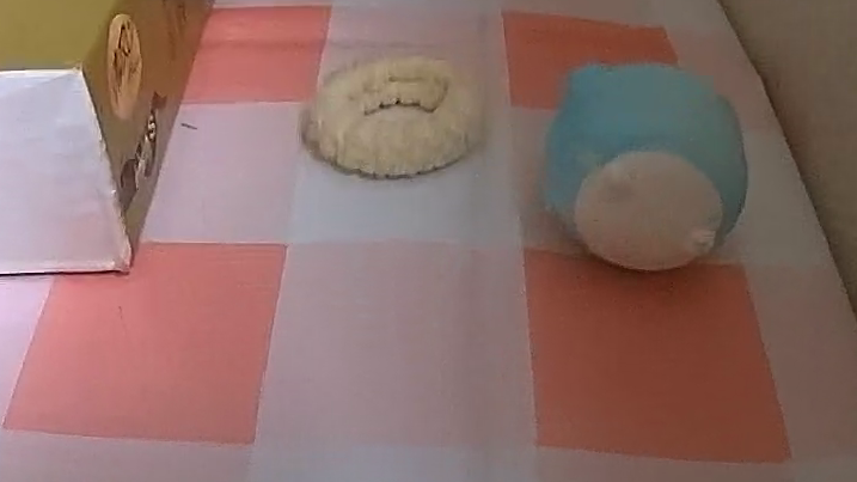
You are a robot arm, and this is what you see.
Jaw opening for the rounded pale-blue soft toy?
4.5 centimetres

